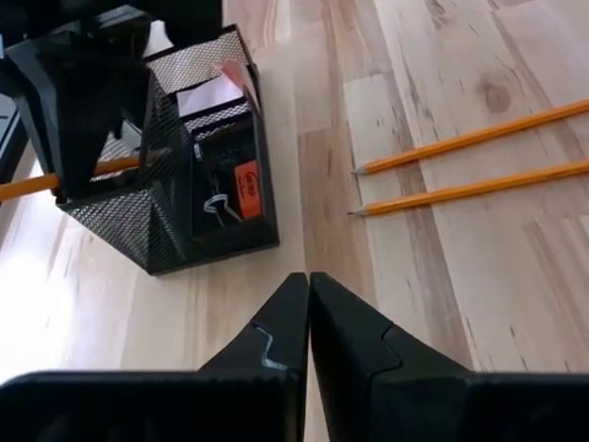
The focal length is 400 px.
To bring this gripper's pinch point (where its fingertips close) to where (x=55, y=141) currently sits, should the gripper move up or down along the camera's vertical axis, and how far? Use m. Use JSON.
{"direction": "up", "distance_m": 0.061}

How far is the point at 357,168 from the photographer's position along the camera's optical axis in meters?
0.299

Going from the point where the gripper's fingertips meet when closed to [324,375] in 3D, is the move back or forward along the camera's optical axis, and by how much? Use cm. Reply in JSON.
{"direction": "back", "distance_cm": 2.5}

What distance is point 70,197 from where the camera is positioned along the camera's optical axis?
21.8 centimetres

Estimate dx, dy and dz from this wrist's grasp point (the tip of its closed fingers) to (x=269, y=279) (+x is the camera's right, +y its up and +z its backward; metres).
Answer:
(-0.023, -0.020, -0.165)

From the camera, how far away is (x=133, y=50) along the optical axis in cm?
21.9

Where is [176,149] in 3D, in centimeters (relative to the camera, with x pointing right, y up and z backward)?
(-8.5, 5.1, -28.1)

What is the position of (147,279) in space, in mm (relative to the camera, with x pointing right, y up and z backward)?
(-114, -45, -303)

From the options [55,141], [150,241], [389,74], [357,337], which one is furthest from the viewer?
[389,74]

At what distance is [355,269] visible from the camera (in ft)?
0.859

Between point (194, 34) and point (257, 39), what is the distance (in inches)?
9.12

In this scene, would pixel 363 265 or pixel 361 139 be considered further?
pixel 361 139

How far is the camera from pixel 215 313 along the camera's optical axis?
0.894 feet

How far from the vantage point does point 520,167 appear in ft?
0.879

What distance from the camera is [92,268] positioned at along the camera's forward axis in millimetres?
324

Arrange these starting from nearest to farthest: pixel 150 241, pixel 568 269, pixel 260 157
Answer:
pixel 568 269, pixel 150 241, pixel 260 157

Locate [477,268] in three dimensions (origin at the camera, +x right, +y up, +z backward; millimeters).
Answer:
(109, -28, -241)

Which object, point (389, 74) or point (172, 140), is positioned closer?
point (172, 140)

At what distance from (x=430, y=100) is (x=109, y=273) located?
0.957ft

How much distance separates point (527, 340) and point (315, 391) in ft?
0.387

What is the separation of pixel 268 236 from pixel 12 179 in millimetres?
325

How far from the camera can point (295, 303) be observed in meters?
0.083

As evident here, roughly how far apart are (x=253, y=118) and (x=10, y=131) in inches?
12.98

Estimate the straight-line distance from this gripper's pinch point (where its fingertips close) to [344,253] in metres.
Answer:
0.163

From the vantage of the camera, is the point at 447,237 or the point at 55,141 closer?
the point at 55,141

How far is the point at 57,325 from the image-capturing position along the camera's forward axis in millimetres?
304

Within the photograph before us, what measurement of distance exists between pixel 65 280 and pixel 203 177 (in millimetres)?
151
